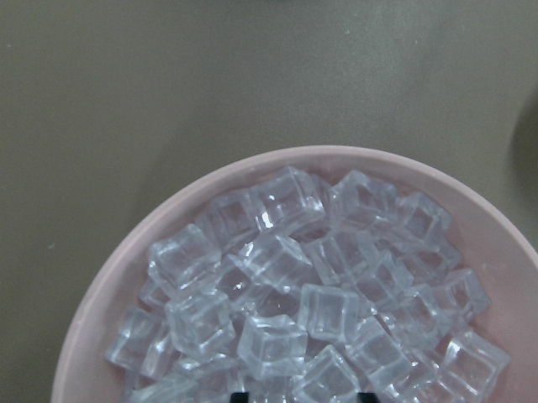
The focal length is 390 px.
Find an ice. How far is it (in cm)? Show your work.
Location: (271, 348)
Edges: (237, 349), (306, 345)
Span in the image = sqrt((306 - 237)^2 + (349 - 345)^2) = 69 px
True span: about 3.0 cm
Depth = focal length * true span / span in the image = 390 * 3.0 / 69 = 17.0 cm
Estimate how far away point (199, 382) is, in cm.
16.5
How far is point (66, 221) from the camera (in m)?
0.232
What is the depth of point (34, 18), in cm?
23.6
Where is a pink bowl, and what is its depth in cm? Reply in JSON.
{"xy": [493, 248], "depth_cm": 17.4}
